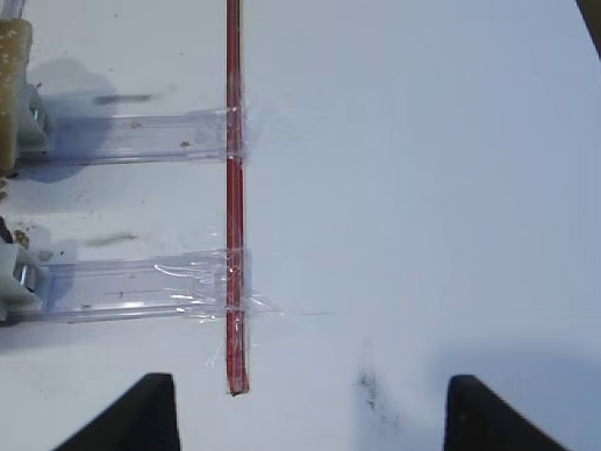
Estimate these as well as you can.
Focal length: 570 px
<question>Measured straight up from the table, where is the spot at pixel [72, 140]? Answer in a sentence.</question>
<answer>Its height is 0.000 m.</answer>
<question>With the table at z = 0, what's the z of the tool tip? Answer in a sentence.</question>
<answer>The drop is 0.181 m.</answer>
